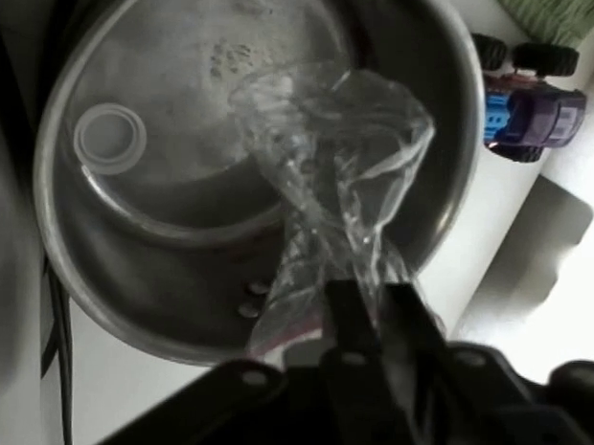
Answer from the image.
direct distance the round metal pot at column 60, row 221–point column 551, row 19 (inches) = 9.7
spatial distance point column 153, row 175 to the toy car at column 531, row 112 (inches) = 6.5
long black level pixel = not in the image
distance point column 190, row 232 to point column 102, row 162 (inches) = 2.0
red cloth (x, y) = red cloth not found
